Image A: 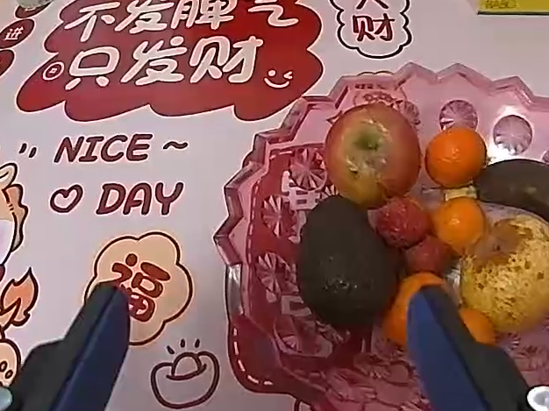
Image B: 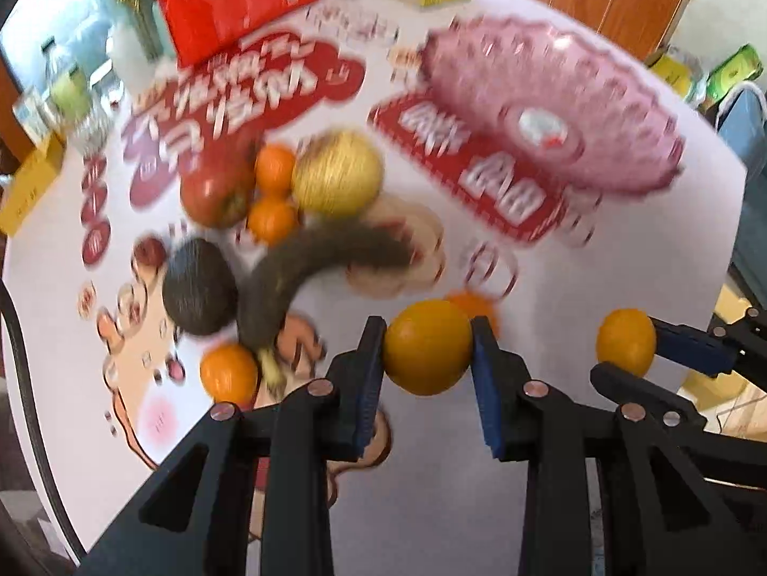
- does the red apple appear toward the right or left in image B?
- left
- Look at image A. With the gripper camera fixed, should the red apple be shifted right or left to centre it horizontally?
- left
